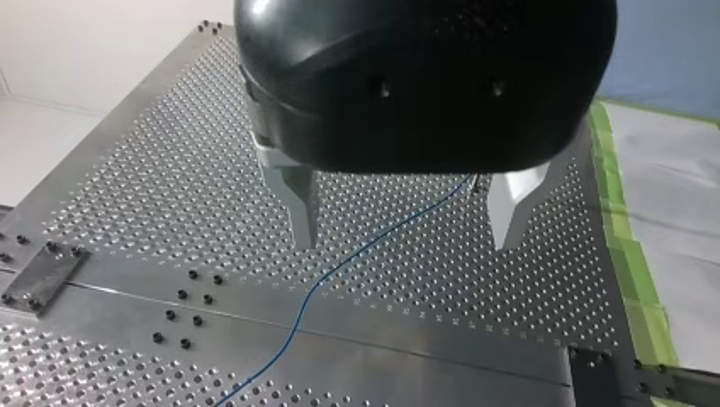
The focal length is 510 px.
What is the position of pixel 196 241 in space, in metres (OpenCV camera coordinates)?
(-0.215, 0.028, 0.654)

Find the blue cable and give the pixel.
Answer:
(333, 270)

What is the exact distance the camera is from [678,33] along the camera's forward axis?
123.3cm

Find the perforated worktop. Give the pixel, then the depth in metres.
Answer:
(135, 170), 0.737 metres

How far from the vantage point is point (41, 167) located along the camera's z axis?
1.704 metres

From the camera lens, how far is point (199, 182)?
2.412 feet

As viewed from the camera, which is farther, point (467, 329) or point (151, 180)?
point (151, 180)

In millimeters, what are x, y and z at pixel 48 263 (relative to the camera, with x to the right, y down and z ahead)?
(-365, 51, 595)

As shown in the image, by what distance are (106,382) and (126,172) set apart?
33.1cm

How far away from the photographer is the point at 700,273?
726mm

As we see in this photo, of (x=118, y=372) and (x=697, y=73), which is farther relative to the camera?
(x=697, y=73)

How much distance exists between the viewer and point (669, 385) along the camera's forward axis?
58.1 centimetres

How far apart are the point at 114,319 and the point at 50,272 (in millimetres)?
104

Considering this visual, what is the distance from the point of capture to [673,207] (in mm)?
839

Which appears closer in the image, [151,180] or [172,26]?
[151,180]

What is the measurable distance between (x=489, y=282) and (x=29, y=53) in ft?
6.063

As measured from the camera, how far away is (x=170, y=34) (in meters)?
1.654

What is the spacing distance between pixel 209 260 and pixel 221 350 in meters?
0.130

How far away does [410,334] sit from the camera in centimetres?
58.9
